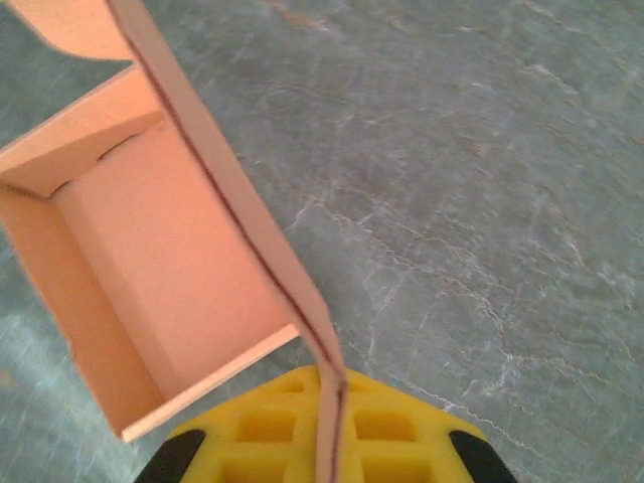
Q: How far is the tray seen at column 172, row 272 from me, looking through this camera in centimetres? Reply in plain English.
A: 22 cm from the camera.
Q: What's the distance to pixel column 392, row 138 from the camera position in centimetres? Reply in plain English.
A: 24 cm or so.
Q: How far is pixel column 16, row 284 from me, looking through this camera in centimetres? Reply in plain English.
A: Maybe 22 cm.
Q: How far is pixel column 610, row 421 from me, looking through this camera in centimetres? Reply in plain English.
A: 22 cm from the camera.
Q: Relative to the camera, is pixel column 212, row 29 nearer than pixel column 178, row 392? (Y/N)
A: N
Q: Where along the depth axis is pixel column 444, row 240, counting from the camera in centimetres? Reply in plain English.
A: 23 cm.
